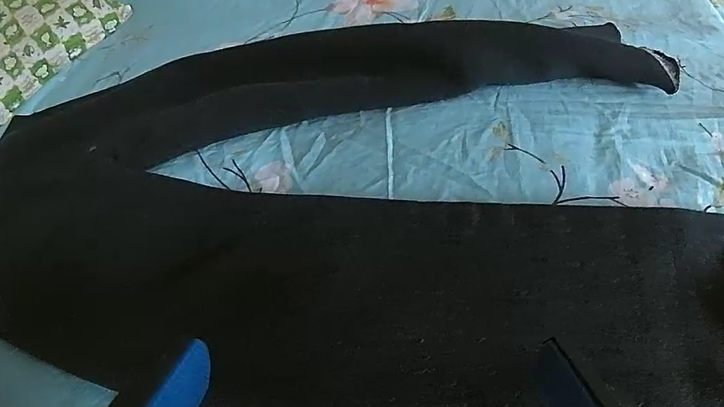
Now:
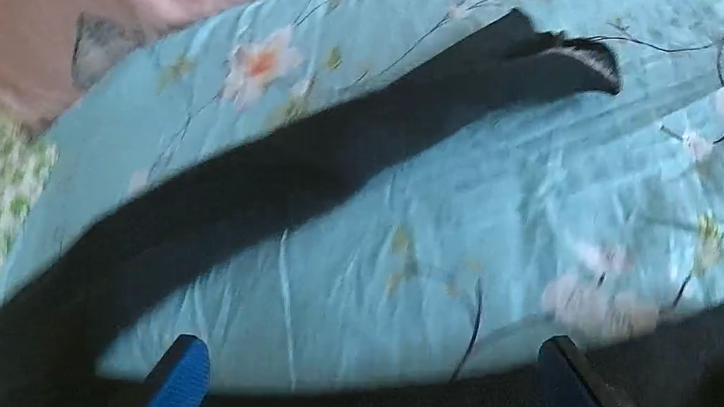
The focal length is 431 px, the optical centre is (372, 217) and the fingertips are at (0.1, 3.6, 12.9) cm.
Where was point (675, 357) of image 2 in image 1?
[702, 232]
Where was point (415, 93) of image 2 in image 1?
[534, 40]
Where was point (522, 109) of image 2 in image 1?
[602, 84]
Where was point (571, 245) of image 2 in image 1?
[631, 165]
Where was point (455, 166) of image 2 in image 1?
[548, 100]
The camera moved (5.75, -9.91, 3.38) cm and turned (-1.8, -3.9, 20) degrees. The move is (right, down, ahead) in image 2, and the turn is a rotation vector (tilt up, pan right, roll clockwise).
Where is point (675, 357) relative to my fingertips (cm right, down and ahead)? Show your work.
Same point in image 1: (702, 232)
Lens distortion: too large to triangulate
Estimated depth ~ 11.0 cm
Right of the camera ~ 9.9 cm
Down from the camera ~ 4.6 cm
From the fingertips = (right, down, depth) - fingertips = (9.9, 4.6, 11.0) - (0.1, 3.6, 12.9) = (9.8, 1.0, -1.9) cm
Between the fingers? no
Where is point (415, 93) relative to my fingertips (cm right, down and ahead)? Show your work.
Same point in image 1: (534, 40)
Lens distortion: too large to triangulate
Estimated depth ~ 20.9 cm
Right of the camera ~ 2.2 cm
Down from the camera ~ -6.2 cm
From the fingertips = (right, down, depth) - fingertips = (2.2, -6.2, 20.9) - (0.1, 3.6, 12.9) = (2.1, -9.8, 8.0) cm
Between the fingers? no
